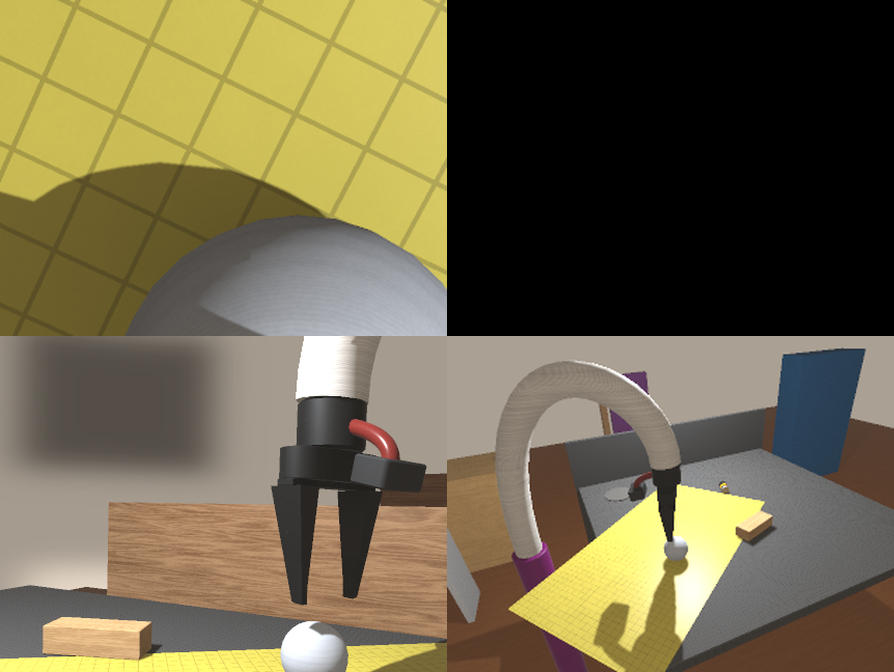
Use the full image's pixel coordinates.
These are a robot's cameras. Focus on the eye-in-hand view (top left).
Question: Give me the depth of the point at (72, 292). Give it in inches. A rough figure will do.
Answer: 8

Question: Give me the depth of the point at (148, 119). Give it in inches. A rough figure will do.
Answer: 7

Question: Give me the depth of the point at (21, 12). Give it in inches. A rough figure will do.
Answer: 7

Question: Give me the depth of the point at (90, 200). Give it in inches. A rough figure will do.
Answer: 8

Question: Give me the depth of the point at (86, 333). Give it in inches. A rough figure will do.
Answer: 8

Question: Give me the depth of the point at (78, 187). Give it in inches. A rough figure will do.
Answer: 8

